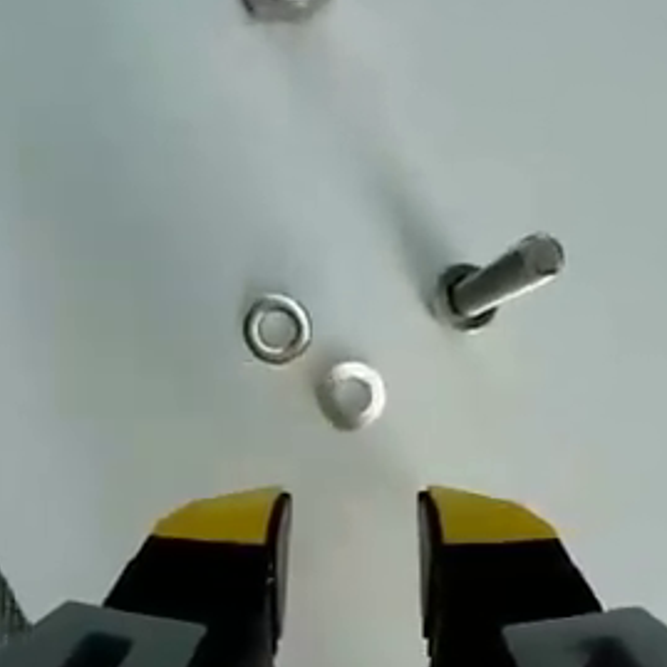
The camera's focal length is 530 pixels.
The physical width of the silver washer at column 269, row 308 comes out to 2 cm.
The z-distance from the camera to the silver washer at column 269, row 308 is 15 cm.
